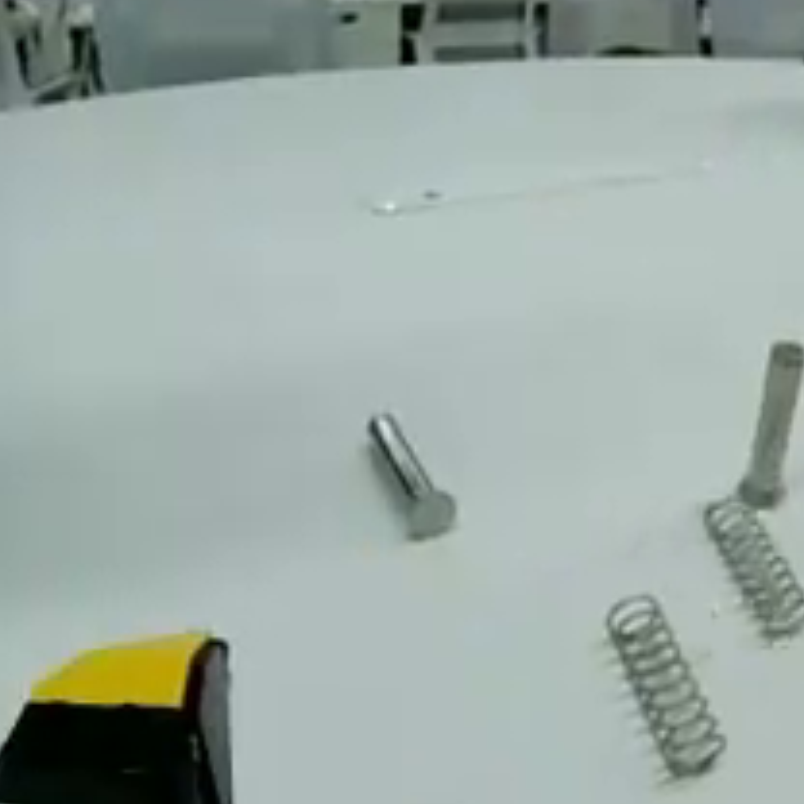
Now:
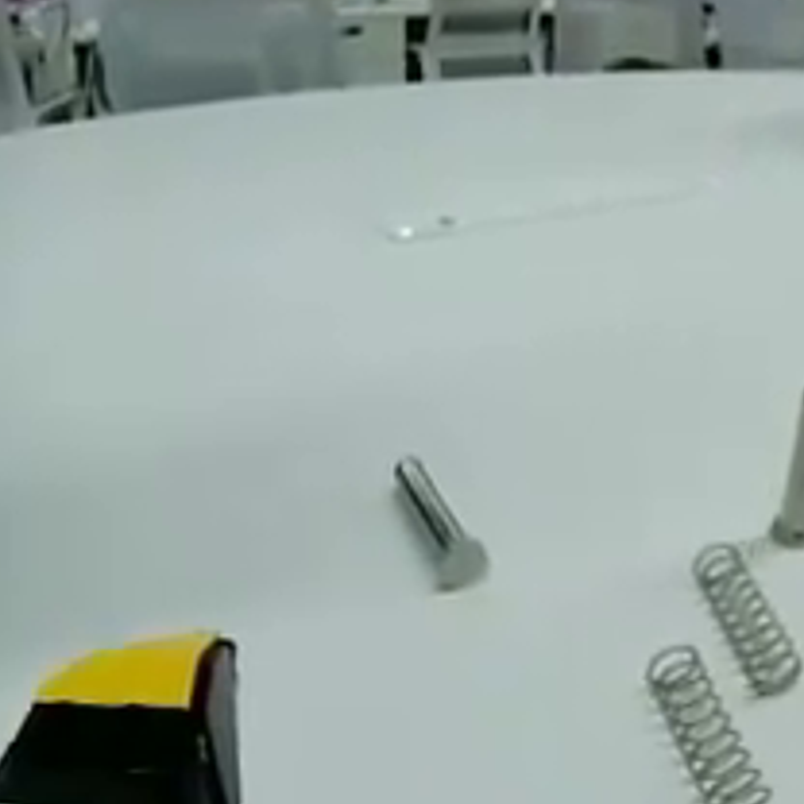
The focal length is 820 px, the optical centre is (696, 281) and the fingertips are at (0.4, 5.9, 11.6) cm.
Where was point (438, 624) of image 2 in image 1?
[410, 576]
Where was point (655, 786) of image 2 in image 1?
[614, 737]
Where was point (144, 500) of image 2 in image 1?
[128, 461]
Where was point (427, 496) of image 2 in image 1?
[399, 452]
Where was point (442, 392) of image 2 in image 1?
[420, 360]
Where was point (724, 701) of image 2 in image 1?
[686, 651]
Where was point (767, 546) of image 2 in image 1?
[741, 505]
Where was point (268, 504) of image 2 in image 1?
[247, 462]
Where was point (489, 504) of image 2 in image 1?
[460, 461]
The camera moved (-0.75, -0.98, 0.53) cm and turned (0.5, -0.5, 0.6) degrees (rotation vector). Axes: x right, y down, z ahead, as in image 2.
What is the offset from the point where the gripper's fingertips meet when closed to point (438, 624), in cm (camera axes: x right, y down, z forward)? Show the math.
Match in image 1: (410, 576)
Lens distortion: too large to triangulate
Estimated depth ≈ 21.9 cm
Right of the camera ≈ -7.6 cm
Down from the camera ≈ 10.1 cm
Offset = (right, down, depth) − fingertips = (-7.6, 10.1, 21.9) − (0.4, 5.9, 11.6) = (-8.0, 4.2, 10.3) cm
Is that point where the fingertips would close? no
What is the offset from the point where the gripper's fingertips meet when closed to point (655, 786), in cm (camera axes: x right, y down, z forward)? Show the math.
Match in image 1: (614, 737)
Lens distortion: too large to triangulate
Estimated depth ≈ 17.5 cm
Right of the camera ≈ -1.0 cm
Down from the camera ≈ 12.5 cm
Offset = (right, down, depth) − fingertips = (-1.0, 12.5, 17.5) − (0.4, 5.9, 11.6) = (-1.4, 6.6, 5.9) cm
Is that point where the fingertips would close? no
